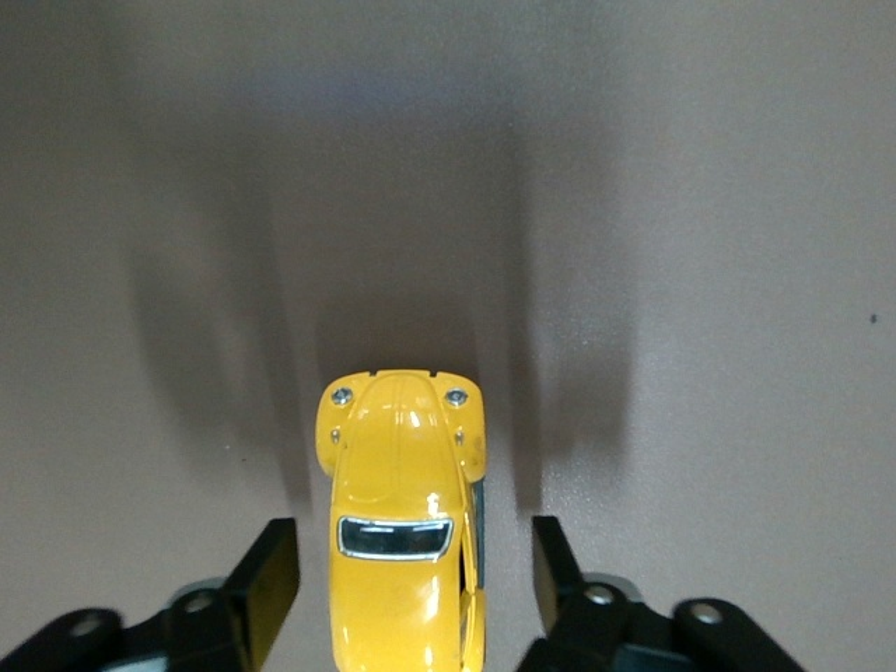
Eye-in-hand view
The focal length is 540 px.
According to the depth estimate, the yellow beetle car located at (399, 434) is 12.9 centimeters from the camera.
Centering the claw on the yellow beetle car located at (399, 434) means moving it 0.2 centimeters to the left and 4.1 centimeters up.
